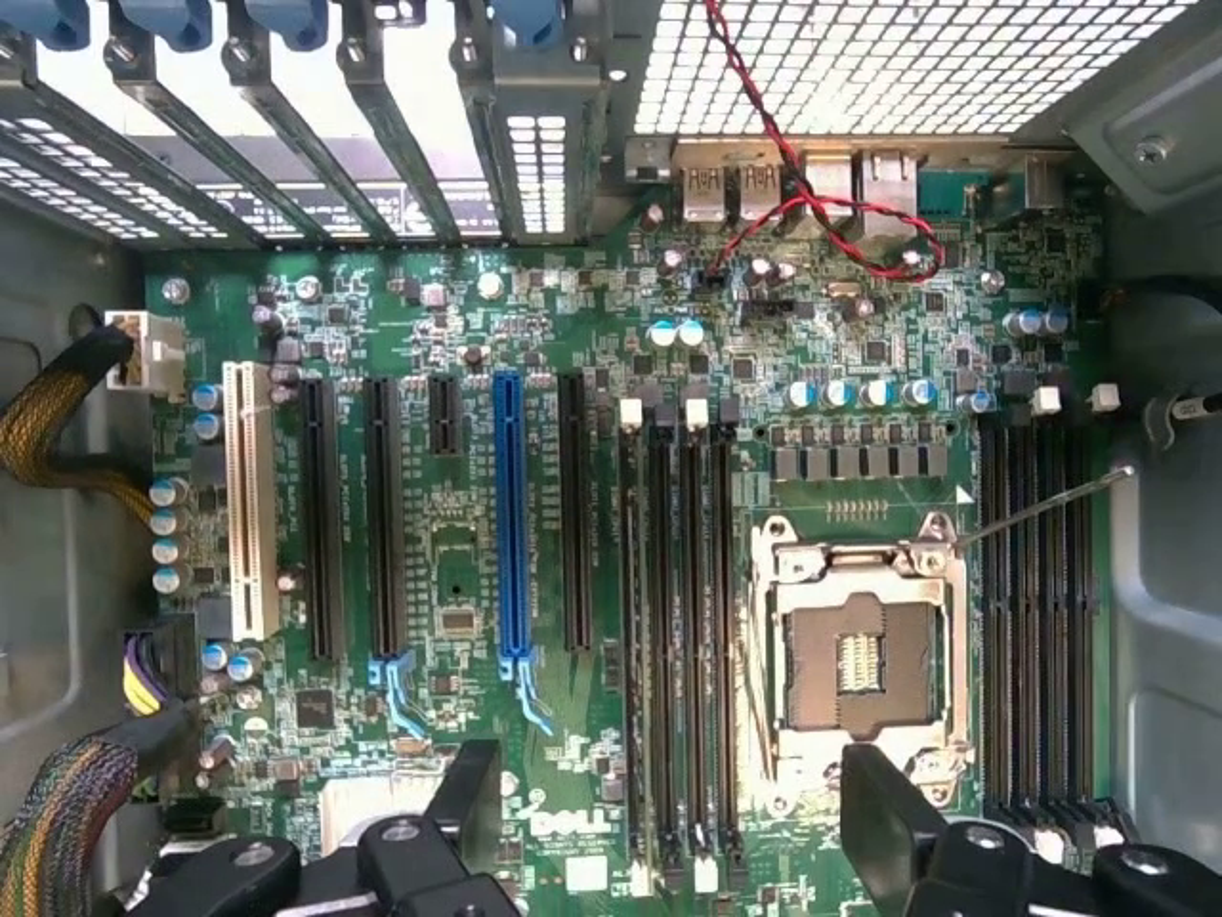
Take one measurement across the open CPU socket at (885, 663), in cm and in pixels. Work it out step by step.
Real size ≈ 7.7 cm
Edges: (745, 667), (966, 661)
Size in the image = √((966 - 745)² + (667 - 661)²) = 221 px
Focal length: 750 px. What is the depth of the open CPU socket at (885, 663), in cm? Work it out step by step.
Distance from the camera = focal length · real size / size in the image = 750 · 7.7 / 221 = 26.1 cm
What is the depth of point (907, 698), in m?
0.255
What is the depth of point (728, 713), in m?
0.251
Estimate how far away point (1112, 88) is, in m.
0.186
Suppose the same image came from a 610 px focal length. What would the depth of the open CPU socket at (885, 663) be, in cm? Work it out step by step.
Distance from the camera = focal length · real size / size in the image = 610 · 7.7 / 221 = 21.3 cm
